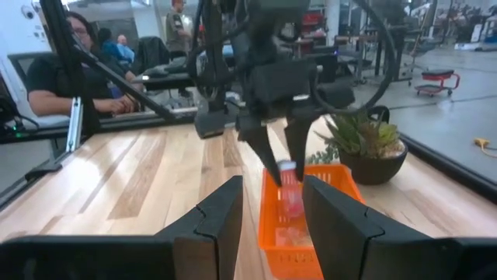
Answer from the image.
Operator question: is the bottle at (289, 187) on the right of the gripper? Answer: yes
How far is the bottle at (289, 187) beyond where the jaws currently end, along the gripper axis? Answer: The bottle at (289, 187) is 6.4 in ahead.
